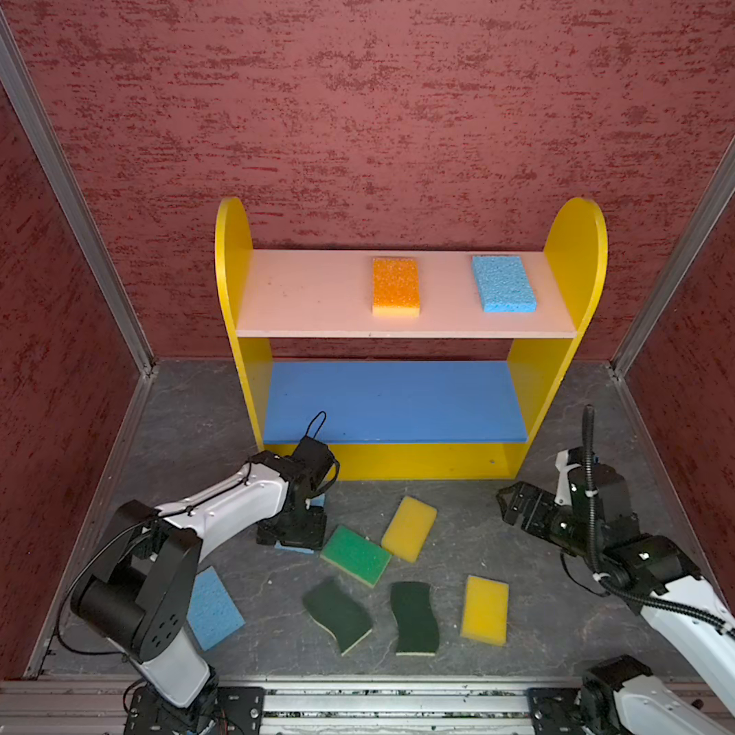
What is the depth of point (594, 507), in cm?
59.3
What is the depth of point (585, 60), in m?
0.762
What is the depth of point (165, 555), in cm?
46.4
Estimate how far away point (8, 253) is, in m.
0.795
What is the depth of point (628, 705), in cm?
62.6
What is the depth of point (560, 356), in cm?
75.7
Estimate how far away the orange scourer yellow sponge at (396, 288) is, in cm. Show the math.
Physical size ≈ 7.6 cm
Edge pixels: (370, 288), (421, 288)
Size in the image = 421 − 370 = 51 px
Focal length ≈ 500 px
Depth = focal length × physical size ÷ size in the image = 500 × 7.6 ÷ 51 = 74.5 cm
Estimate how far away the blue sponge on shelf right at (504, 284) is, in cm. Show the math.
Physical size ≈ 8.3 cm
Edge pixels: (477, 284), (531, 284)
Size in the image = 531 − 477 = 54 px
Depth = focal length × physical size ÷ size in the image = 500 × 8.3 ÷ 54 = 76.9 cm
